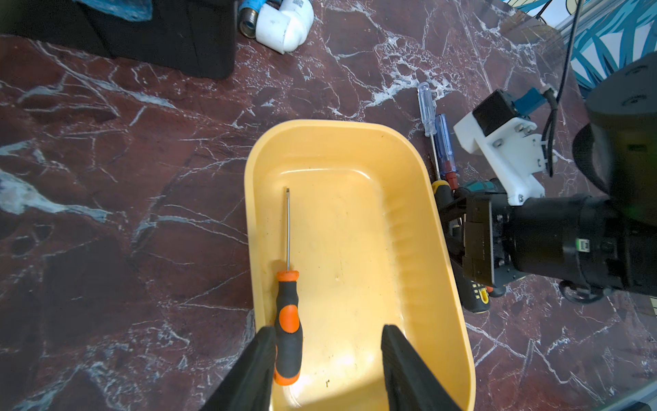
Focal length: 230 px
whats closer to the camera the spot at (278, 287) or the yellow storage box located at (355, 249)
The spot at (278, 287)
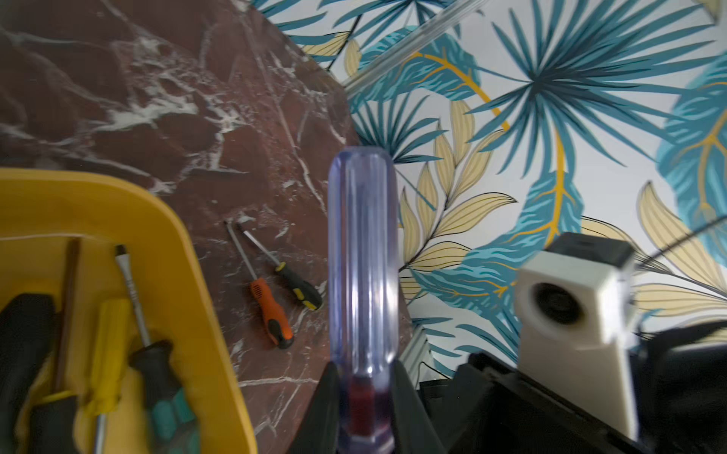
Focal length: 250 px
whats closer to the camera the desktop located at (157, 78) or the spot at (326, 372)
The spot at (326, 372)
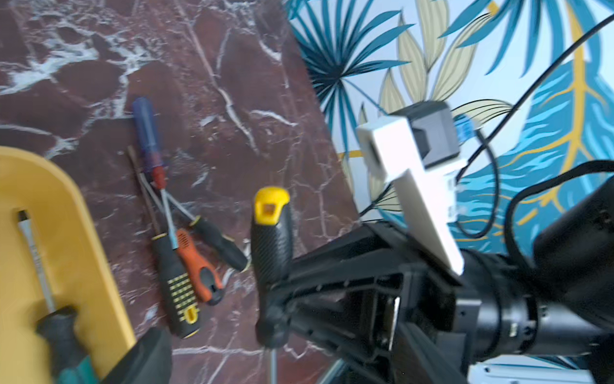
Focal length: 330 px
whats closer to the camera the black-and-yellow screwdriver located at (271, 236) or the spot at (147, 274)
The black-and-yellow screwdriver located at (271, 236)
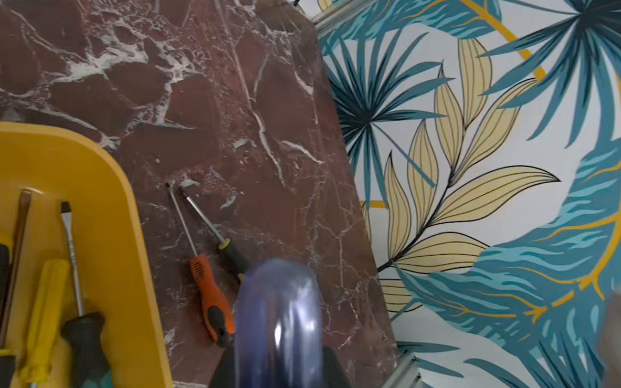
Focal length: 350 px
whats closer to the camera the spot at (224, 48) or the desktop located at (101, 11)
The desktop located at (101, 11)
